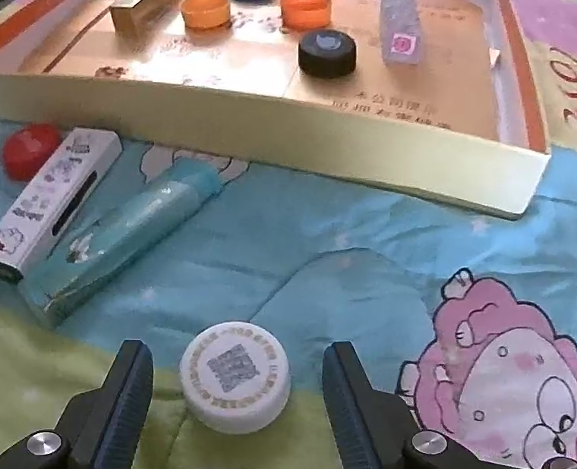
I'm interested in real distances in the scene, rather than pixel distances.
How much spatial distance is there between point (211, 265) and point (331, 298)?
0.136 ft

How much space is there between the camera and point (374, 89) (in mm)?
218

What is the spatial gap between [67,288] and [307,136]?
0.100 metres

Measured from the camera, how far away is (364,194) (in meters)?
0.172

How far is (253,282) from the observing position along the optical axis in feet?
0.496

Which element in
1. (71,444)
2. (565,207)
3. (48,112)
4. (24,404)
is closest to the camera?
(71,444)

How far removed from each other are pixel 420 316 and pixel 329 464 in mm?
54

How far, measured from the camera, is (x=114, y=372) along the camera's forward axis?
0.099 metres

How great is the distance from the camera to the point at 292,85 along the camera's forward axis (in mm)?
220

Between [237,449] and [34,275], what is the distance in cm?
8.9

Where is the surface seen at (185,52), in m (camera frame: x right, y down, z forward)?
(-0.056, -0.101, 0.242)

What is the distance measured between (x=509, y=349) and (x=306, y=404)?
6.7 cm

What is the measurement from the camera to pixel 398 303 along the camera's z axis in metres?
0.146

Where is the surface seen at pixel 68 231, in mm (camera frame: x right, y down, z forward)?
(-84, -1, 166)

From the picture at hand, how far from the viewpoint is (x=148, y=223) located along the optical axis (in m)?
0.156

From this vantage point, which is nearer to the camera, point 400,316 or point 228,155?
point 400,316

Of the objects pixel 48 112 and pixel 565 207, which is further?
pixel 48 112

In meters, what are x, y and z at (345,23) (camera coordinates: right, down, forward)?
(0.036, -0.127, 0.261)

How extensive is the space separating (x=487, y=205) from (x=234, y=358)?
10.9 centimetres

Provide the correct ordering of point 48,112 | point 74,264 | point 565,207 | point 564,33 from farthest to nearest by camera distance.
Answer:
point 564,33, point 48,112, point 565,207, point 74,264

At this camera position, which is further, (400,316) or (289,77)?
(289,77)

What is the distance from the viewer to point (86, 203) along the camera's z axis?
175 millimetres

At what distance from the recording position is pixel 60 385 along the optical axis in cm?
12.7
